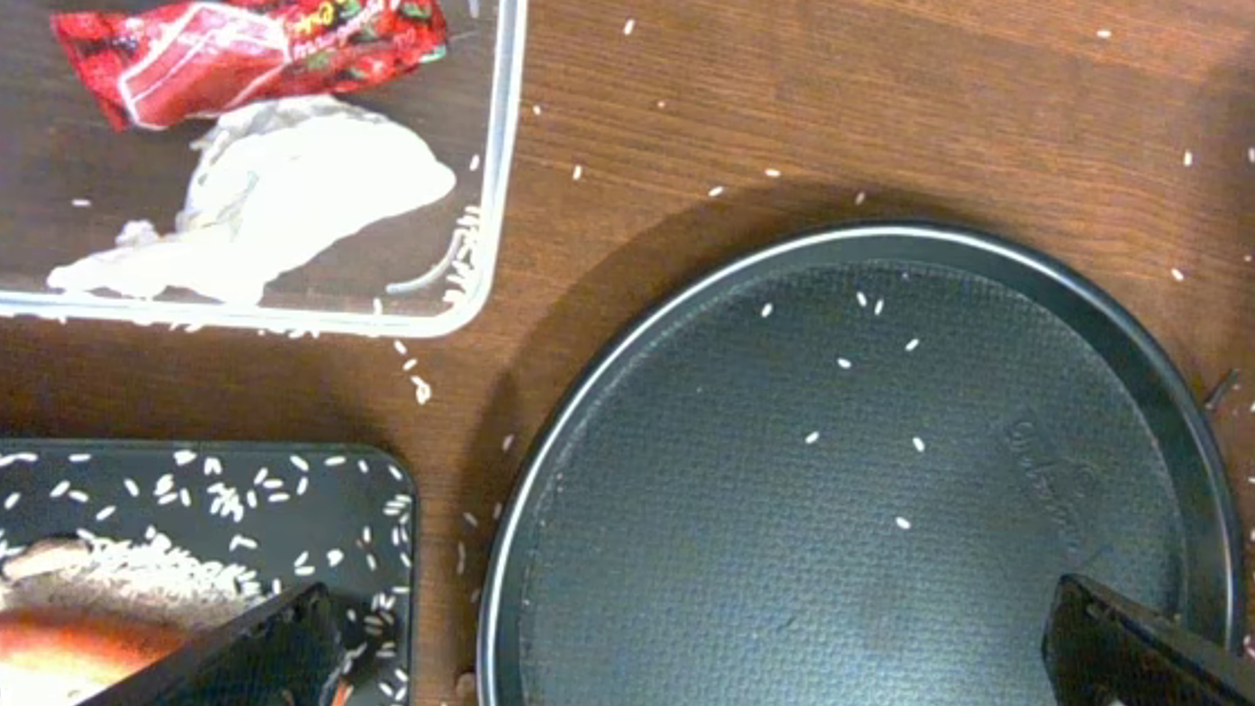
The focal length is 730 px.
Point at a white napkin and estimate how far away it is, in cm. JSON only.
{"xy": [295, 189], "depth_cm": 27.5}
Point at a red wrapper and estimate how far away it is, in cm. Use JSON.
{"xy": [250, 34], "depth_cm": 27.5}
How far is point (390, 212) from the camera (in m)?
0.294
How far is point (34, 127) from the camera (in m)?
0.274
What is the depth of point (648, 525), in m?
0.318
